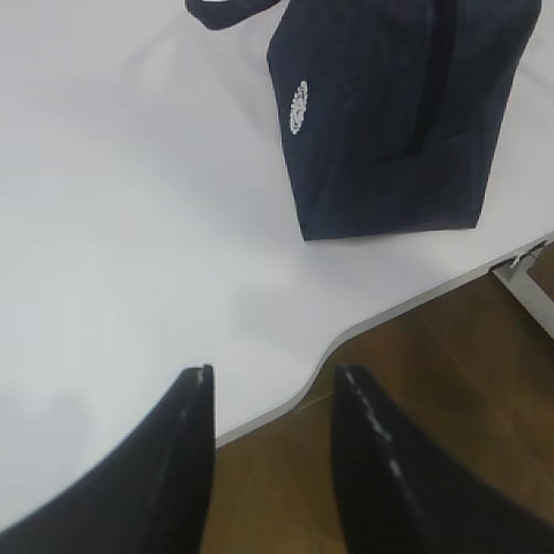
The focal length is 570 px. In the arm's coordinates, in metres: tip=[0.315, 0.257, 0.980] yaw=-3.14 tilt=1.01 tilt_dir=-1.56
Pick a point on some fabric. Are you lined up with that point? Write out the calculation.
Fabric: at (392, 87)
Spot straight below the gripper: below the picture
Gap right in the picture ≈ 0.061 m
Gap up in the picture ≈ 0.206 m
Picture right, in the arm's axes = (cos(yaw), sin(yaw)) = (cos(-3.14), sin(-3.14)) = (-1.000, -0.002)
Picture up, in the arm's axes = (-sin(yaw), cos(yaw)) = (0.002, -1.000)
Move = gap right · picture right + gap up · picture up = 0.061 · (-1.000, -0.002) + 0.206 · (0.002, -1.000) = (-0.061, -0.206) m
New position = tip + move = (0.315, 0.257) + (-0.061, -0.206) = (0.254, 0.051) m
Distance to move = √((-0.061)² + (-0.206)²) = 0.215 m
Lined up (within 0.02 m)? 0.215 ≥ 0.02, so no
